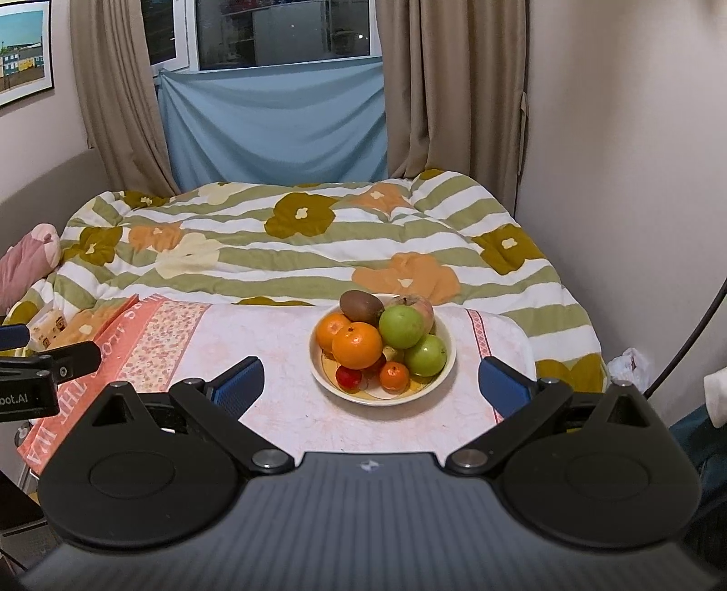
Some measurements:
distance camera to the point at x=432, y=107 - 117 cm
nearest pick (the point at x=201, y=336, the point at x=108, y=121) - the point at x=201, y=336
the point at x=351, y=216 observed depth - 106 cm
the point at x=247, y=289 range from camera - 89 cm
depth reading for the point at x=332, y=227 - 104 cm
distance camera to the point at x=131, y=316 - 51 cm
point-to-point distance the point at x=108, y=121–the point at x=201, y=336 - 151 cm
